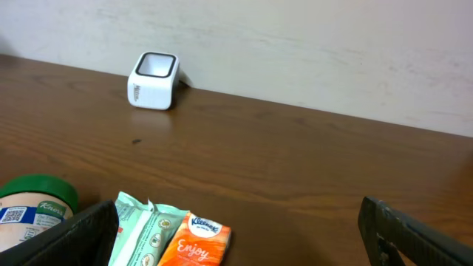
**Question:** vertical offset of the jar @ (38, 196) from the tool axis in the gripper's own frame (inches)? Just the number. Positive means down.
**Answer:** 2.6

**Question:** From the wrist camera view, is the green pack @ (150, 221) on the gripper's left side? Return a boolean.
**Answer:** True

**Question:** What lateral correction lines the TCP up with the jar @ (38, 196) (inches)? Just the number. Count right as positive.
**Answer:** -6.8

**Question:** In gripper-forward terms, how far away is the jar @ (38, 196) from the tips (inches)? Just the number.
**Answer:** 3.7

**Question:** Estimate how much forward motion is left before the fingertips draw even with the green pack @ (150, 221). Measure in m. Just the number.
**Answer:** 0.108

